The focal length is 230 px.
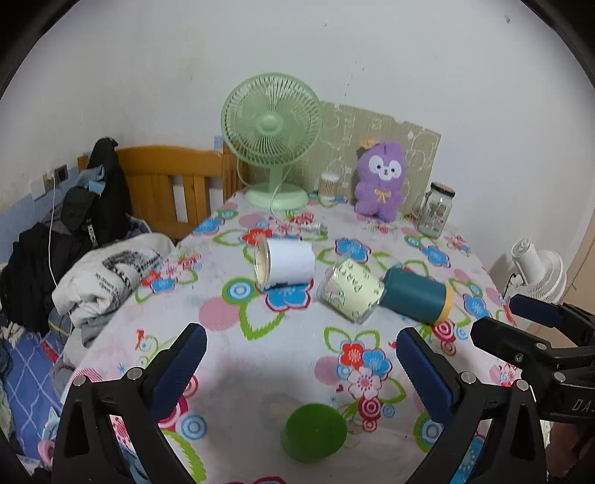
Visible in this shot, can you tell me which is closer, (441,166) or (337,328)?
(337,328)

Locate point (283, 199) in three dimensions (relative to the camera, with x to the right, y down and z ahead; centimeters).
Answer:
(-4.1, -15.2, 56.3)

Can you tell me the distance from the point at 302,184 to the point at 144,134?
25.54 inches

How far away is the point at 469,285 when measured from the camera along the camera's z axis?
1.300 ft

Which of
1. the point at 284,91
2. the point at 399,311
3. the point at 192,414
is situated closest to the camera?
the point at 192,414

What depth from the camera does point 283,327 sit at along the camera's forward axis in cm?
27.9

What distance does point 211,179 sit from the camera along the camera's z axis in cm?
69.7

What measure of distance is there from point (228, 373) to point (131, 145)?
94.5 cm

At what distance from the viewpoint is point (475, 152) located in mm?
504

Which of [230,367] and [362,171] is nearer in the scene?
[230,367]

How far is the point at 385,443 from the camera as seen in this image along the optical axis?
0.535 feet

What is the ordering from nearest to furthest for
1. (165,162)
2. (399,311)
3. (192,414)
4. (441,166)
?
(192,414) < (399,311) < (441,166) < (165,162)

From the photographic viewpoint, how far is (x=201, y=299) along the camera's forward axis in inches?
11.69

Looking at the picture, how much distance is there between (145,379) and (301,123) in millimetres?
472

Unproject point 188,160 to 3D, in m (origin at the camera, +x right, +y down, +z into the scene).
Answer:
(-0.365, -0.327, 0.637)

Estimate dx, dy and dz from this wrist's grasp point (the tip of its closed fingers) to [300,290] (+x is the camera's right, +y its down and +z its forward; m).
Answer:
(0.002, 0.011, 0.207)

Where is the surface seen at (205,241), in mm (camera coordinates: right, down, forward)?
(-180, -36, 412)

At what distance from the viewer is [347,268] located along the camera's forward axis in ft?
0.926

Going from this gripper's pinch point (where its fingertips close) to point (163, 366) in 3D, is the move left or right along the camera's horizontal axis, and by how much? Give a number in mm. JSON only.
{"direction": "left", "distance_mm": 51}

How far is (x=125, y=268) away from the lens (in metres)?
0.419

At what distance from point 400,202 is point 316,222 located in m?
0.252

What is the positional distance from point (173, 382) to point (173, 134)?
0.834 meters

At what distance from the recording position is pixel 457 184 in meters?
0.579

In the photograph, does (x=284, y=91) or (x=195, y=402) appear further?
(x=284, y=91)

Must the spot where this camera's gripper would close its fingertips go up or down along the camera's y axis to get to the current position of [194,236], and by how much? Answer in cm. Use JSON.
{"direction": "up", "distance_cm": 8.0}

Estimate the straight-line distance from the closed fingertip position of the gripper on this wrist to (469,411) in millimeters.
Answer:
102

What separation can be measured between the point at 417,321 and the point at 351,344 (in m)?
0.121
